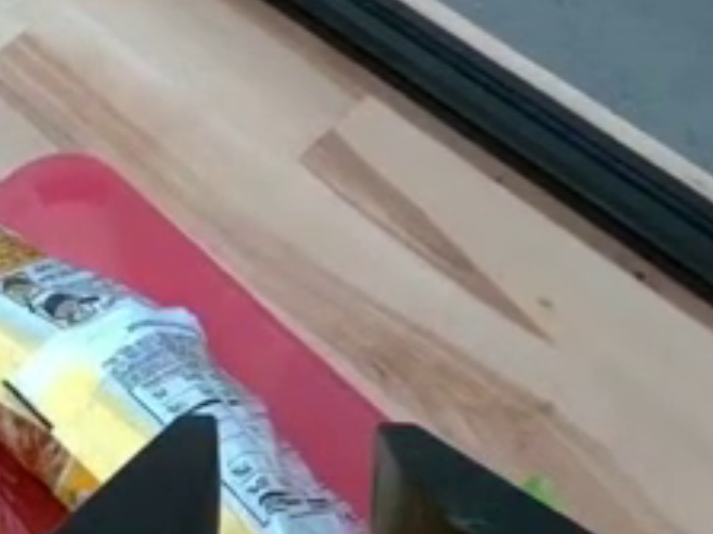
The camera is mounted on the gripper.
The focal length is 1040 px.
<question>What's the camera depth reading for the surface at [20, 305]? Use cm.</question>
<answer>20.1</answer>
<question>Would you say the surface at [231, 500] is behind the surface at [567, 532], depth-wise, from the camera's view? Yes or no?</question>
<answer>Yes.</answer>
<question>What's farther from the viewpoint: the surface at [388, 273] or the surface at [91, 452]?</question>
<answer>surface at [388, 273]</answer>
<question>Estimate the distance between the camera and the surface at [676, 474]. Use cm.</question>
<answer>32.9</answer>
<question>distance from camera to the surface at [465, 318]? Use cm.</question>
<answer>34.8</answer>
